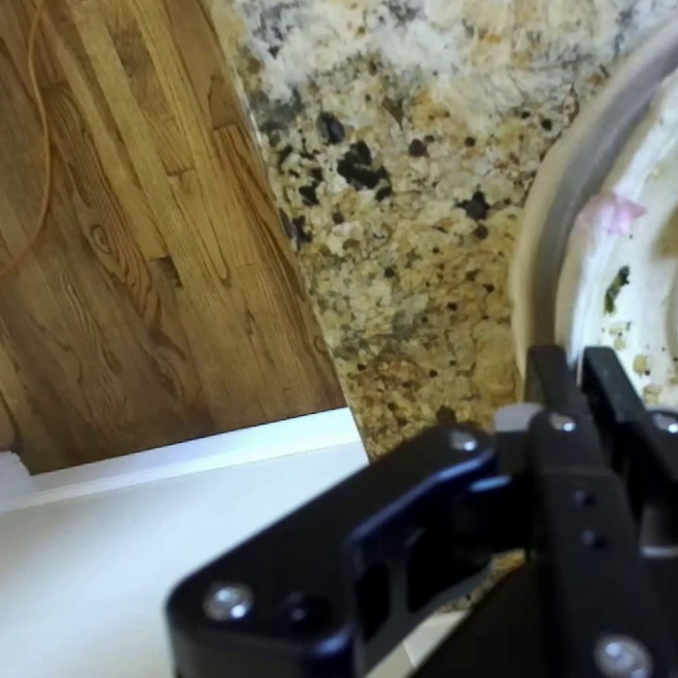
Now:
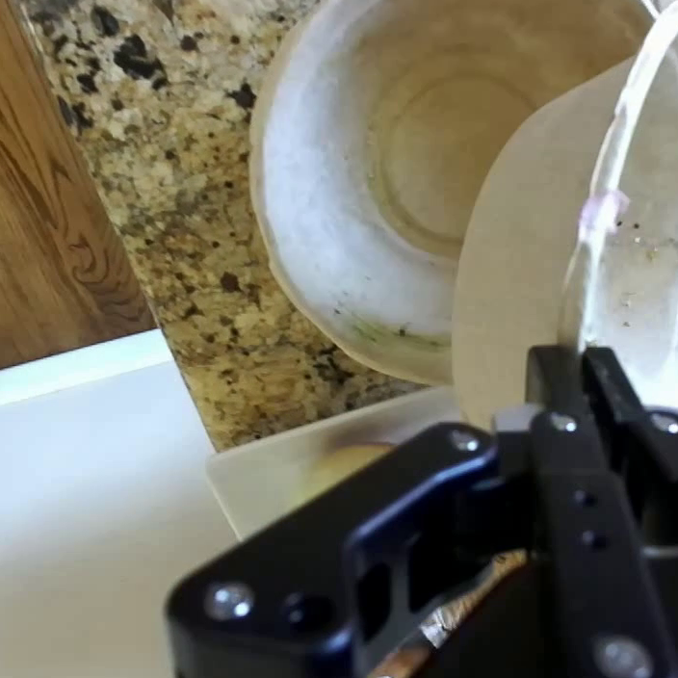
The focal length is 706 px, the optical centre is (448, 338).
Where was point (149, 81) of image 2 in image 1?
[372, 191]
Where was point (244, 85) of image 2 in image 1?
[476, 193]
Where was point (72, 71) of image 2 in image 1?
[295, 183]
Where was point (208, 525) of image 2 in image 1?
hidden
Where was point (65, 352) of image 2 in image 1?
[301, 416]
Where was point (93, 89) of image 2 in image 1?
[315, 201]
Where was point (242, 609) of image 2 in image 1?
on the gripper
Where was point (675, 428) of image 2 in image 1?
on the gripper
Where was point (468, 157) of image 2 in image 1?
out of view
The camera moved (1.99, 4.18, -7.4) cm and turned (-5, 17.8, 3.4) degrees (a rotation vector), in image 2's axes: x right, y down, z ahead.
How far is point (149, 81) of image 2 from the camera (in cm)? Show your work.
Same point in image 1: (372, 191)
Lens distortion: small
With the camera's turn undone = (372, 191) rotated by (5, -17.8, -3.4) degrees = (118, 121)
Parallax in y = 121 - 81 = 40 px
Pixels from centre = 121 - 338 = -217 px
Depth = (focal length * move down - pixels from centre * move ahead) / parallax = (706 * 4.18 - (-217) * (-7.4)) / 40 = (2951.08 - 1605.8) / 40 = 1345.28 / 40 = 33.6 cm
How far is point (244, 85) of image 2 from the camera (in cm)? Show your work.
Same point in image 1: (476, 193)
Lens distortion: small
With the camera's turn undone = (476, 193) rotated by (5, -17.8, -3.4) degrees = (239, 125)
Parallax in y = 125 - 85 = 40 px
Pixels from centre = 125 - 338 = -213 px
Depth = (focal length * move down - pixels from centre * move ahead) / parallax = (706 * 4.18 - (-213) * (-7.4)) / 40 = (2951.08 - 1576.2) / 40 = 1374.88 / 40 = 34.4 cm
